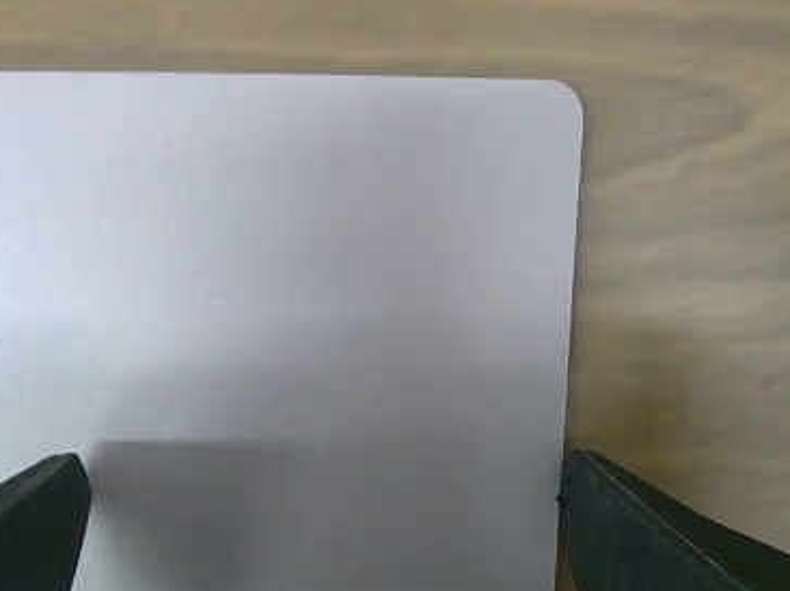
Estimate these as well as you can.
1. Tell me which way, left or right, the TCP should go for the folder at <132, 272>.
Left
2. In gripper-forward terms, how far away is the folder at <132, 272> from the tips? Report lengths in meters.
About 0.036 meters
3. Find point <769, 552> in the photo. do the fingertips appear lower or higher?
Higher
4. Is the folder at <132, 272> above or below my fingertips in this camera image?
Above
